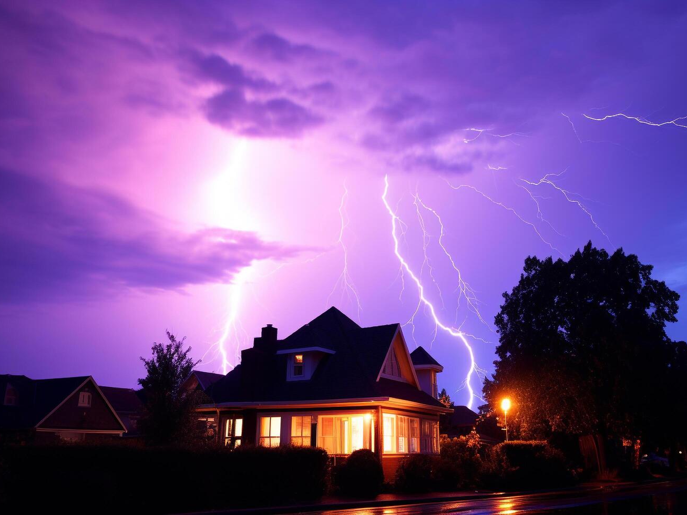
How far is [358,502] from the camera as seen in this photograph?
2140 cm

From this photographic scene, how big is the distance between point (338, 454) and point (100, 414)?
28.0 meters

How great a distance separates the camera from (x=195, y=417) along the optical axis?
23680mm

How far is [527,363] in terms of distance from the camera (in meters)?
40.1

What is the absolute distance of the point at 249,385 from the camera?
110ft

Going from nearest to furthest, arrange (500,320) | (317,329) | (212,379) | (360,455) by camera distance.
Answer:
(360,455)
(317,329)
(500,320)
(212,379)

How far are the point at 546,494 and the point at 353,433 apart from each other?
9.73 meters

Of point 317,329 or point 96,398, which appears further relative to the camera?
point 96,398

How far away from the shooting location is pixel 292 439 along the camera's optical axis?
31.2 m

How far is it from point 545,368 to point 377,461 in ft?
58.2

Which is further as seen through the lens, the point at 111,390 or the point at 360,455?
the point at 111,390

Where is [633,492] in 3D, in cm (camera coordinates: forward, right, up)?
(2693, 1344, -1091)

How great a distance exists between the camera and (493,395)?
46427mm

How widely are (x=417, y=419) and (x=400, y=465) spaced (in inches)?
274

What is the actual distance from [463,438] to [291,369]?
12.2 m

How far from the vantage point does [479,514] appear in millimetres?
15789

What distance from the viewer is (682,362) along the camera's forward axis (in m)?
55.7

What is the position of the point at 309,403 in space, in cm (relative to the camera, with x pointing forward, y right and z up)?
(3060, -171, -751)

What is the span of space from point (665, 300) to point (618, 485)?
13.1 meters

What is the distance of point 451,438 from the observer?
65.8 meters

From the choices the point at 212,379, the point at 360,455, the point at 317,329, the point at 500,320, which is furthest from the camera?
the point at 212,379

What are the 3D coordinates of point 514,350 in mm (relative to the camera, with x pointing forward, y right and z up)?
(41816, 12180, -6632)
